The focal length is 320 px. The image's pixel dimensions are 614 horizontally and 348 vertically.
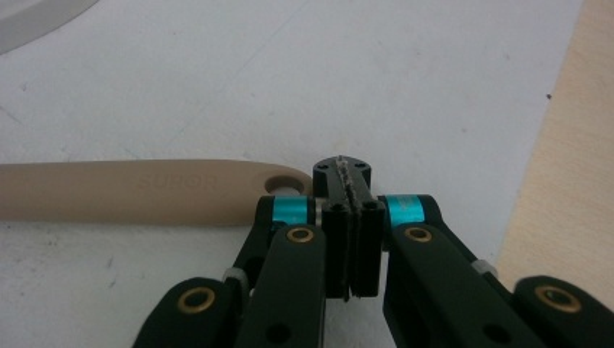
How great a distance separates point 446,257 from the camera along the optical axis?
62 mm

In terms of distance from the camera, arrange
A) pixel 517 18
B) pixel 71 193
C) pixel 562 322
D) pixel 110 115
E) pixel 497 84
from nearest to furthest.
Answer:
pixel 562 322
pixel 71 193
pixel 110 115
pixel 497 84
pixel 517 18

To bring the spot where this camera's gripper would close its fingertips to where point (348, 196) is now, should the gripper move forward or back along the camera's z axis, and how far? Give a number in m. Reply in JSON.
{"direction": "back", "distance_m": 0.031}

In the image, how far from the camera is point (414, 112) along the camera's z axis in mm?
133

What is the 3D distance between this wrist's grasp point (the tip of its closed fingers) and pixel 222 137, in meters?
0.047

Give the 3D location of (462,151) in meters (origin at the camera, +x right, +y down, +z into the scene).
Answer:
(0.063, -0.009, 0.126)

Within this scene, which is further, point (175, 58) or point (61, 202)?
point (175, 58)

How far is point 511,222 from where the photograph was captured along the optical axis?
116 mm

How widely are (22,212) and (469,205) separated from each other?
15.1 centimetres

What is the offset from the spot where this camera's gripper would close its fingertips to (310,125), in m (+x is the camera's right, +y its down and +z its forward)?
(-0.007, -0.026, 0.014)

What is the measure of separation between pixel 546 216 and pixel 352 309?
8.5 centimetres

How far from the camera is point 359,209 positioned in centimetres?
7.4

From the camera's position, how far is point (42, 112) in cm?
12.1

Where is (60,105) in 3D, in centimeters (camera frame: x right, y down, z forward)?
(-9.7, -2.7, 12.3)

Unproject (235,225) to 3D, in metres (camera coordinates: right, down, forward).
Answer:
(-0.024, 0.017, 0.104)

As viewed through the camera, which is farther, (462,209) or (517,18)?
(517,18)

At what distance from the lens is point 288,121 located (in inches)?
4.99

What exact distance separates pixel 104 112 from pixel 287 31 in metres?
0.086

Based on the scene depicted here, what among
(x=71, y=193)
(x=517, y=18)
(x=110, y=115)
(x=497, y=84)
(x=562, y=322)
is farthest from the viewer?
(x=517, y=18)

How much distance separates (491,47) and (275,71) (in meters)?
0.107

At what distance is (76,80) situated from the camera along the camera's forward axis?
12.8 cm

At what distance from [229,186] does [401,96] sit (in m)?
0.087

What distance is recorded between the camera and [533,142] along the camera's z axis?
13.1 cm

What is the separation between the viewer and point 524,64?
0.150 meters

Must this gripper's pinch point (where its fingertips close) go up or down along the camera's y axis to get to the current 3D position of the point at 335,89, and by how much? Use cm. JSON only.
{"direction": "up", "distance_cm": 4.3}

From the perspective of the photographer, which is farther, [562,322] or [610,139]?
[610,139]
